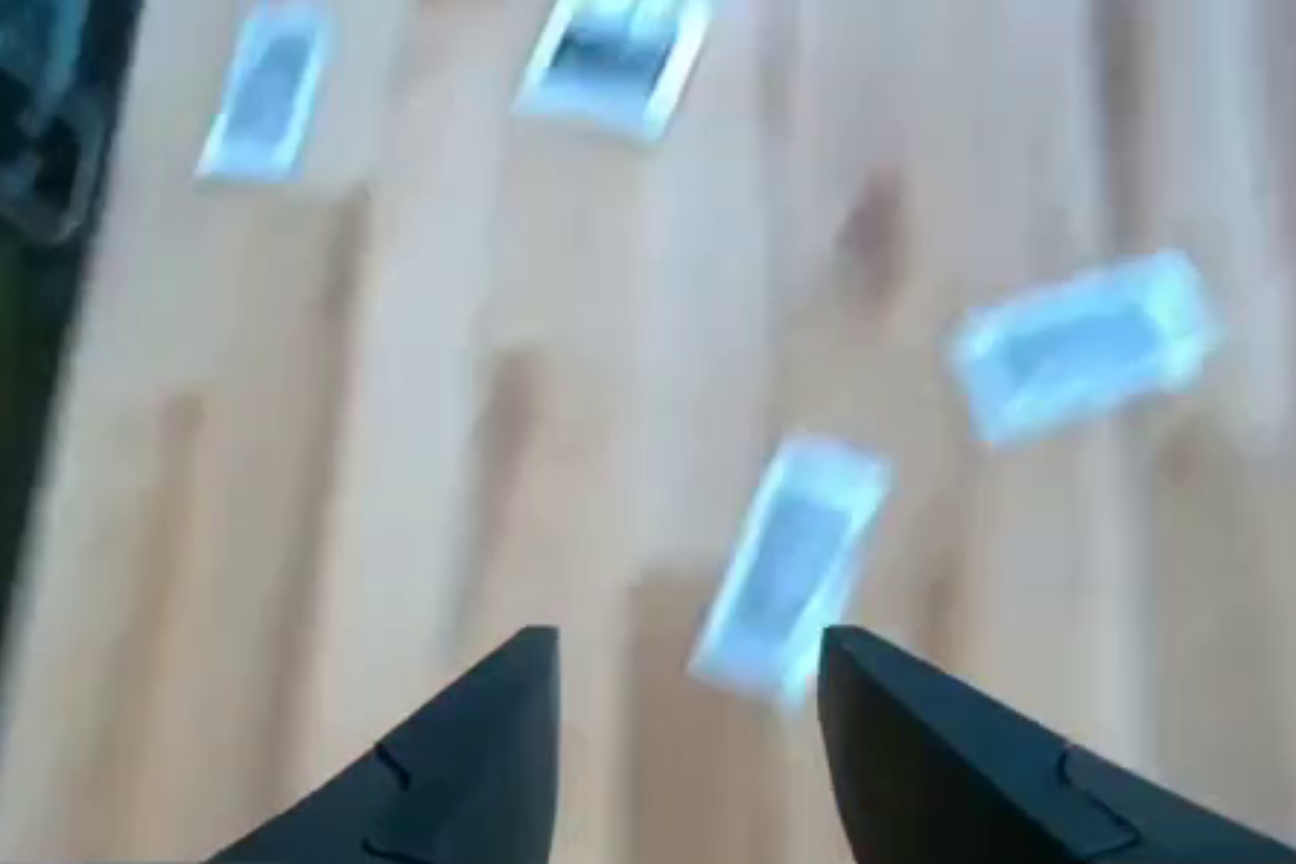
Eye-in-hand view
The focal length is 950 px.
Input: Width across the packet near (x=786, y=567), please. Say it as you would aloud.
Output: Three centimetres.
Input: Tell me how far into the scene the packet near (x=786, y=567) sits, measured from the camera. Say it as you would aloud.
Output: Twenty-five centimetres.
